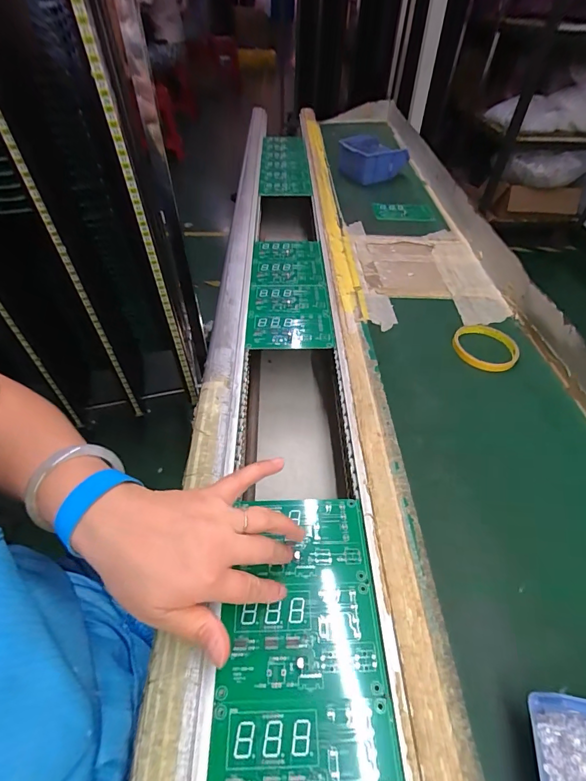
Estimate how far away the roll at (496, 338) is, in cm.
51.8
